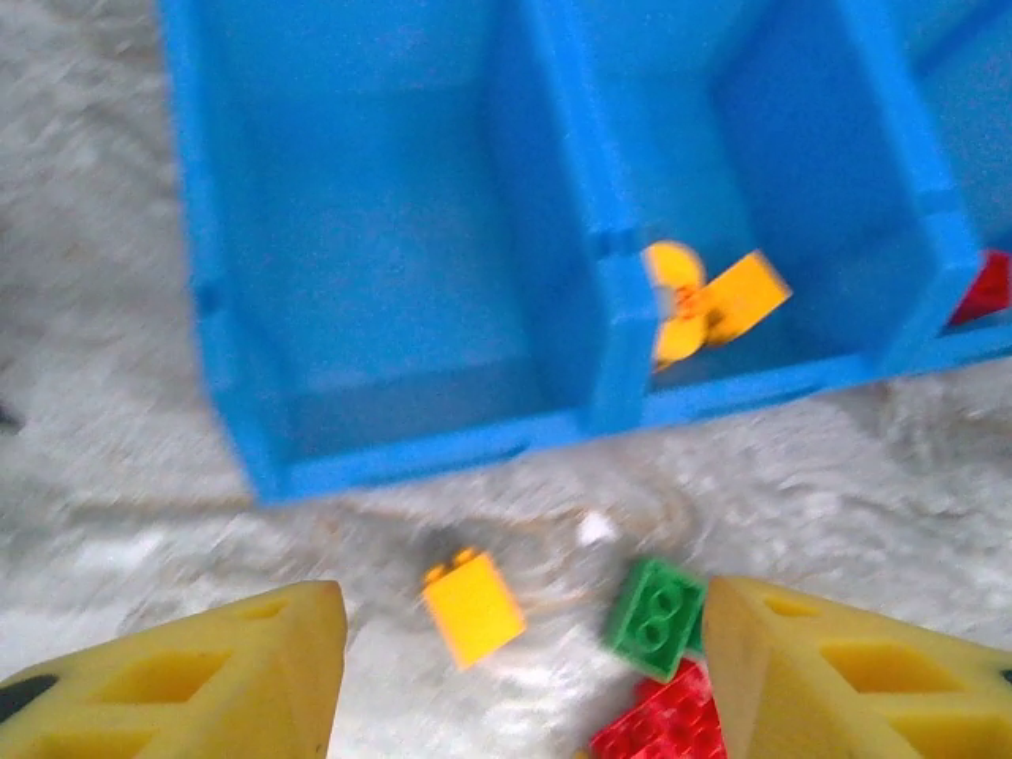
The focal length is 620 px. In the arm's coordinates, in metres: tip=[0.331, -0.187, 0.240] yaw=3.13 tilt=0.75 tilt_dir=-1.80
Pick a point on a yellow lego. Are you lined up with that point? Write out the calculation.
Yellow lego: pixel (472, 606)
Spot straight below the gripper: (439, 579)
Error right in the image ≈ 0.015 m
Error up in the image ≈ -0.012 m
Image right, in the arm's axes = (cos(yaw), sin(yaw)) = (cos(3.13), sin(3.13)) = (-1.000, 0.012)
Image up, in the arm's axes = (-sin(yaw), cos(yaw)) = (-0.012, -1.000)
Move = error right × image right + error up × image up = 0.015 × (-1.000, 0.012) + (-0.012) × (-0.012, -1.000) = (-0.015, 0.012) m
New position = tip + move = (0.331, -0.187) + (-0.015, 0.012) = (0.316, -0.175) m
Distance to move = √((-0.015)² + 0.012²) = 0.019 m
Lined up (within 0.02 m)? 0.019 < 0.02, so yes
